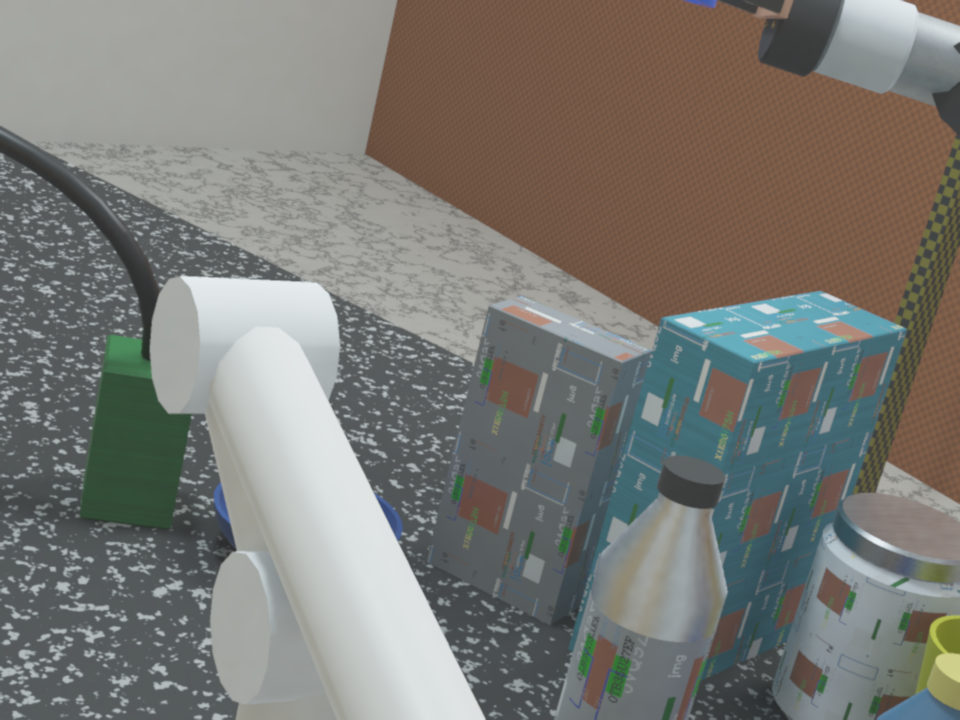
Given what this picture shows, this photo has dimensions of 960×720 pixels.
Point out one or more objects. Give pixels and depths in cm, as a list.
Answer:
- box [769, 438]: 96.5 cm
- jar [869, 609]: 95.5 cm

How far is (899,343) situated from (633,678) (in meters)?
0.320

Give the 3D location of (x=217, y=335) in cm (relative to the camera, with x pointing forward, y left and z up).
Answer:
(68.4, 10.3, 1.0)

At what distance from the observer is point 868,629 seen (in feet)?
3.142

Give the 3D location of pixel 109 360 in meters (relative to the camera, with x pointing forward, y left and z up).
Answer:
(1.016, 0.215, 0.000)

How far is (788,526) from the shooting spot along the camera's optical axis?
40.55 inches

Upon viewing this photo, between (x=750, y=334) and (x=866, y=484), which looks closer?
(x=750, y=334)

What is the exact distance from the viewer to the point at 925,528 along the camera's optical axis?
981 mm

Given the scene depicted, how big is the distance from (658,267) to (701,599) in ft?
11.379

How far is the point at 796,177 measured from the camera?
390.9 cm

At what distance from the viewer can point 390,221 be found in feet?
15.048

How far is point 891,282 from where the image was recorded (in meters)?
3.719

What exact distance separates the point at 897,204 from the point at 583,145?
99.4 cm

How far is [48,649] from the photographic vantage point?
2.953 feet

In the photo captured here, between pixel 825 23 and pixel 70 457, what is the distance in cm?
55.7

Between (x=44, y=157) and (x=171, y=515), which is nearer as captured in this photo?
(x=44, y=157)

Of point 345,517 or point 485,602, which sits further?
point 485,602

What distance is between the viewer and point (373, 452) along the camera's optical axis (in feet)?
4.020
